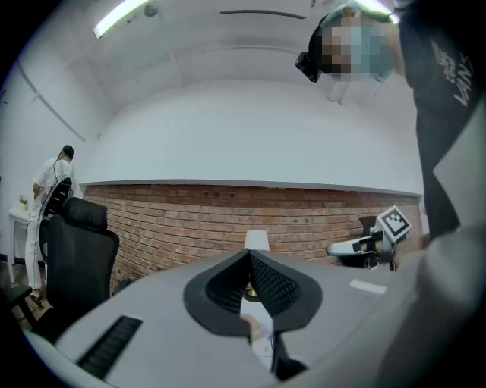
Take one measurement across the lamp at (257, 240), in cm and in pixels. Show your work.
Physical size ≈ 12.2 cm
Edge pixels: (245, 239), (268, 241)
Size in pixels = √((268 − 245)² + (241 − 239)²) = 23 px
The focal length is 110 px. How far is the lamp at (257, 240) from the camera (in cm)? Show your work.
Distance from the camera = focal length × physical size / size in pixels = 110 × 12.2 / 23 = 58.3 cm
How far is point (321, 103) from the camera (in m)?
1.010
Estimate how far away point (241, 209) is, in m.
0.783
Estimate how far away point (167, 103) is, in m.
1.126
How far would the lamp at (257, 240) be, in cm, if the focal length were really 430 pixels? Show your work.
Distance from the camera = focal length × physical size / size in pixels = 430 × 12.2 / 23 = 228.1 cm
